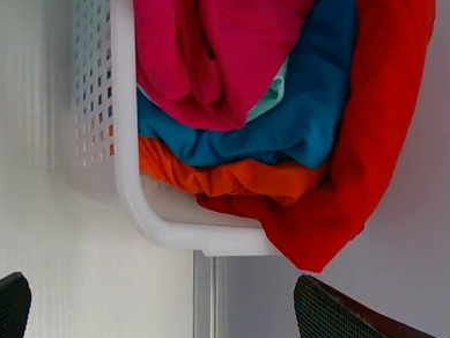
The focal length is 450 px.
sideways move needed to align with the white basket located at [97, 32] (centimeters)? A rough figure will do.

4 centimeters left

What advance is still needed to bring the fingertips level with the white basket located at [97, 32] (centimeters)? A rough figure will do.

17 centimeters

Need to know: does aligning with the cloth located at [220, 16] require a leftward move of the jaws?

no

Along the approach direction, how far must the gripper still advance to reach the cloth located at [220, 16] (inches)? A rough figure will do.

6 inches

